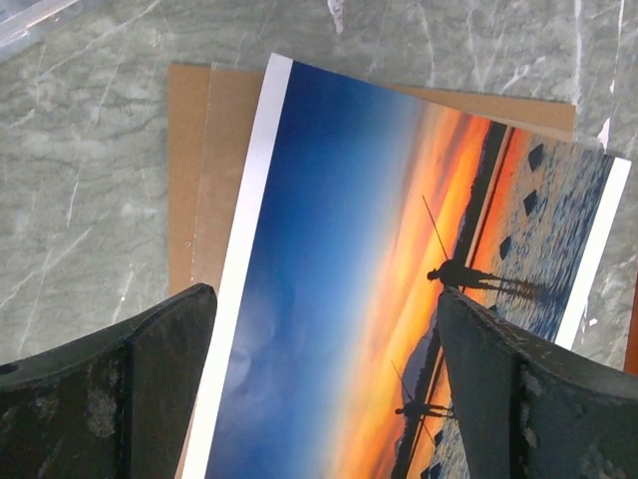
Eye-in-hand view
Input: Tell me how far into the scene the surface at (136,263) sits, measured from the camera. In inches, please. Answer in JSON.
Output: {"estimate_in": 12.1}
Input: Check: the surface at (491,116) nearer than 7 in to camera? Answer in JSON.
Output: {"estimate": false}
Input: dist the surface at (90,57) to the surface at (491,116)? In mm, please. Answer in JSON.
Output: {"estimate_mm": 281}
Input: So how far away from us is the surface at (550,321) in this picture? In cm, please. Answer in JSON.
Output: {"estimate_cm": 35.5}
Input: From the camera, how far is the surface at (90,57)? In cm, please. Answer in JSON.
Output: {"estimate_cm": 28.1}
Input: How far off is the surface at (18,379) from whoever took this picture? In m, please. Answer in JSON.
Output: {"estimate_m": 0.072}
